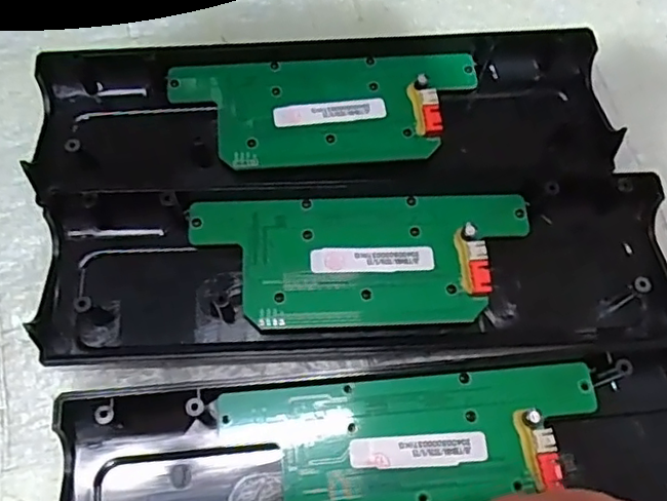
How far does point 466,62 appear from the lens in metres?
0.29

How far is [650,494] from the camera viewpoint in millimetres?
228

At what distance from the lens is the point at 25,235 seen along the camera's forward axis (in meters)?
0.26

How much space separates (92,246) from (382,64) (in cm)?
15.1

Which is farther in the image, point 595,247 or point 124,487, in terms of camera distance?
point 595,247

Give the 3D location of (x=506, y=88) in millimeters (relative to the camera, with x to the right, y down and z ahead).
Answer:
(81, -76, 291)

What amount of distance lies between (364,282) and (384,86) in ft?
0.31

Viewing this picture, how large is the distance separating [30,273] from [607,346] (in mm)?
235

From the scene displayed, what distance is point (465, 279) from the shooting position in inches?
9.78

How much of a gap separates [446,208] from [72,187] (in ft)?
0.51

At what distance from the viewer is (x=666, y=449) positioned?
23.4 centimetres

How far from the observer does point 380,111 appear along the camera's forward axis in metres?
0.28

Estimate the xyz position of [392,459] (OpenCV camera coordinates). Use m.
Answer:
(0.021, 0.074, 0.221)

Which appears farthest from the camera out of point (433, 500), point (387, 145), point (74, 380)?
point (387, 145)

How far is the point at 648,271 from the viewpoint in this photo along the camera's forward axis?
0.26m

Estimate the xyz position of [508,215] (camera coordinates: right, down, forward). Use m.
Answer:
(0.073, -0.015, 0.260)

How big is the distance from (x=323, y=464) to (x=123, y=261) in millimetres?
113

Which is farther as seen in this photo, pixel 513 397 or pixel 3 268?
pixel 3 268

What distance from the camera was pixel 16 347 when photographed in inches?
9.54

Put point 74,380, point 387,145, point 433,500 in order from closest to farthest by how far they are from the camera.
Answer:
point 433,500 < point 74,380 < point 387,145

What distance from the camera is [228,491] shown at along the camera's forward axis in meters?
0.22

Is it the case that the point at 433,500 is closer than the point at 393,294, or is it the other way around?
the point at 433,500

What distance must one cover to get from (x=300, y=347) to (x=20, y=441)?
0.11m
